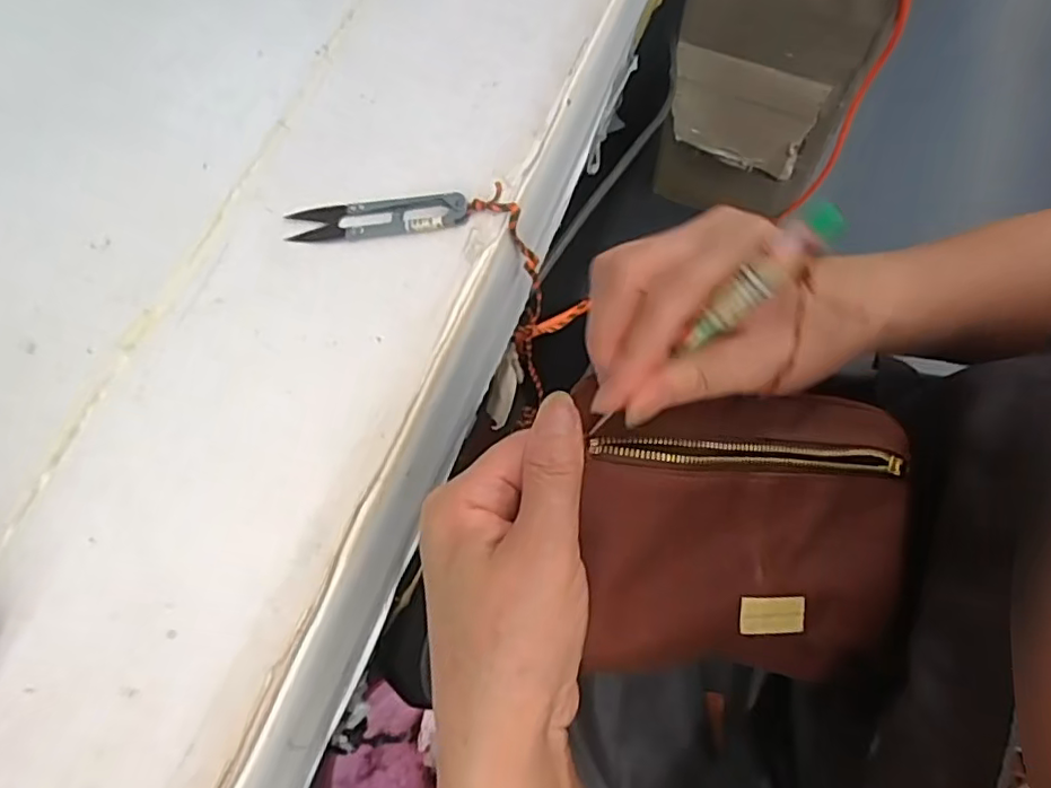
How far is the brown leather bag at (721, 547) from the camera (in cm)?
27.0
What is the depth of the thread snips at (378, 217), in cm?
37.2
